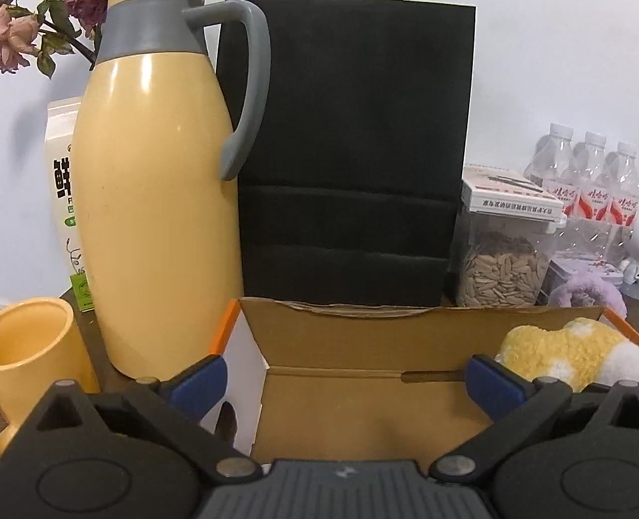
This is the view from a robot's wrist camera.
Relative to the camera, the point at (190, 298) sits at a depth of 266mm.
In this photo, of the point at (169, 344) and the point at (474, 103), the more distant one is the point at (474, 103).
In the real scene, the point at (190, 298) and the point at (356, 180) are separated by 199mm, point to point.
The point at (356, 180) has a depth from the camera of 368mm.
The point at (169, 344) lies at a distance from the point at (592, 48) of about 622mm.
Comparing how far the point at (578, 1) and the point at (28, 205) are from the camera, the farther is the point at (28, 205).
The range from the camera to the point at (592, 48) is 360mm.
